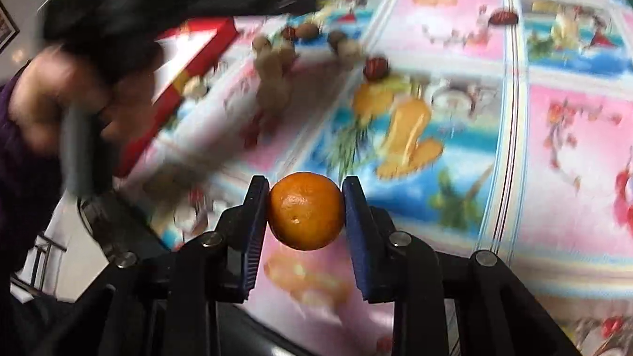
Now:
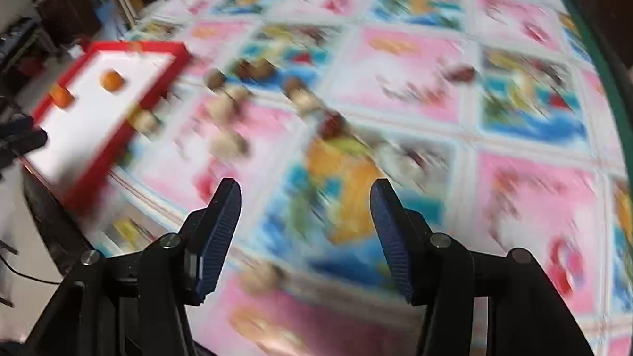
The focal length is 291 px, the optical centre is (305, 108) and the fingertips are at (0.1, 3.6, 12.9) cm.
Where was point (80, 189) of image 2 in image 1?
[126, 155]
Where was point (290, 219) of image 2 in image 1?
[336, 157]
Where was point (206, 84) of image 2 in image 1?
[254, 48]
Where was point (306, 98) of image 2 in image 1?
[352, 49]
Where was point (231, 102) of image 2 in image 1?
[279, 61]
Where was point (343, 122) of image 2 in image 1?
[389, 67]
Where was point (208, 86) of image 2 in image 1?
[256, 51]
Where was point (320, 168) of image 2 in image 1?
[366, 108]
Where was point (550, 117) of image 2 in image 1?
[597, 54]
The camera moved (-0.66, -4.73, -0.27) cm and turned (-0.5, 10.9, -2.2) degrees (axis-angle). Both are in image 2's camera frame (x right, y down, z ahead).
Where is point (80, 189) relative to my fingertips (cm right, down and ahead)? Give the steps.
Same point in image 1: (126, 155)
Lens distortion: too large to triangulate
Depth by eye ~ 21.9 cm
Right of the camera ~ -22.6 cm
Down from the camera ~ 8.2 cm
Offset = (right, down, depth) - fingertips = (-22.6, 8.2, 21.9) - (0.1, 3.6, 12.9) = (-22.7, 4.6, 9.0) cm
Between the fingers? no
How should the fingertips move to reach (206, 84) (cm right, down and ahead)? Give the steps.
Same point in image 1: (254, 48)
Lens distortion: small
Without the rotation = (254, 48) rotated by (0.5, -10.9, 2.2) degrees = (197, 39)
Parallax in y = 39 - 84 = -45 px
Pixels from centre = 39 - 108 = -69 px
Depth = (focal length * move down - pixels from centre * move ahead) / parallax = (291 * (-4.73) - (-69) * (-0.27)) / (-45) = (-1376.43 - 18.63) / (-45) = -1395.06 / (-45) = 31.0 cm
Right of the camera ~ -11.0 cm
Down from the camera ~ -2.7 cm
Offset = (right, down, depth) - fingertips = (-11.0, -2.7, 31.0) - (0.1, 3.6, 12.9) = (-11.1, -6.3, 18.1) cm
Between the fingers? no
